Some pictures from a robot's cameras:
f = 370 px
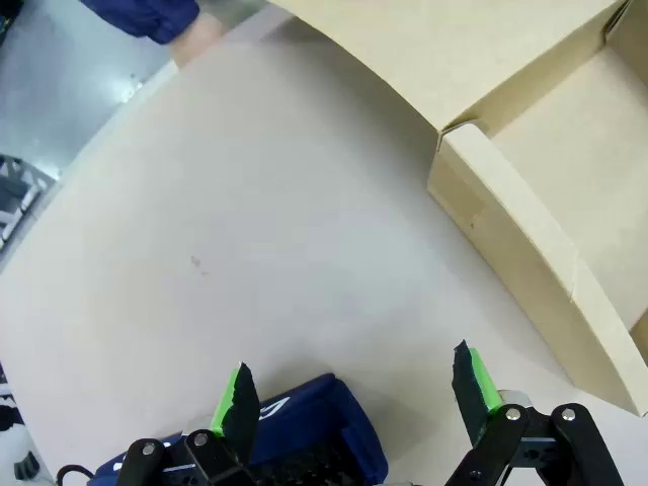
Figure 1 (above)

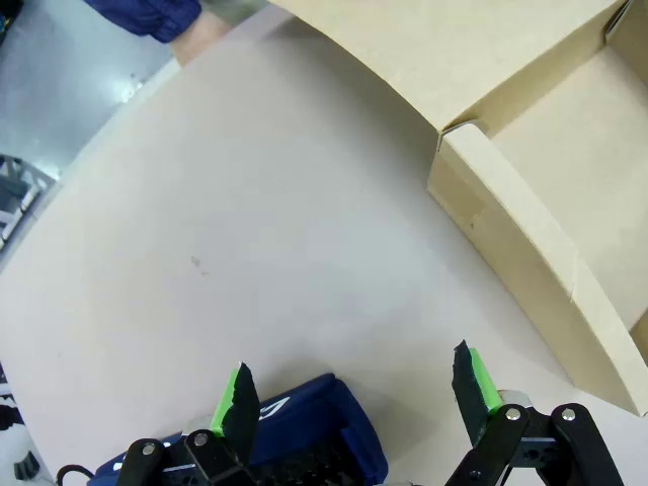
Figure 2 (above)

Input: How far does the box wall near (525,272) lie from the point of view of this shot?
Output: ~175 mm
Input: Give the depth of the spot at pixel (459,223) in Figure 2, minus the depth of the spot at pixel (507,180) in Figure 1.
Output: 79 mm
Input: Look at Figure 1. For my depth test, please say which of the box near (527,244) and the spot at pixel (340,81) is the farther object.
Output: the spot at pixel (340,81)
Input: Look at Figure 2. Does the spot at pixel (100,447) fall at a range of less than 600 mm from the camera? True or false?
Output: true
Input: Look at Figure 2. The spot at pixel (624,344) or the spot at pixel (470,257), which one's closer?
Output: the spot at pixel (624,344)
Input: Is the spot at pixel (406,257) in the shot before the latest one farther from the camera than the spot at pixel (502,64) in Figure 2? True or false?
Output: true
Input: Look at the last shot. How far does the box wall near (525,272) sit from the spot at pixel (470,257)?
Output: ~60 mm
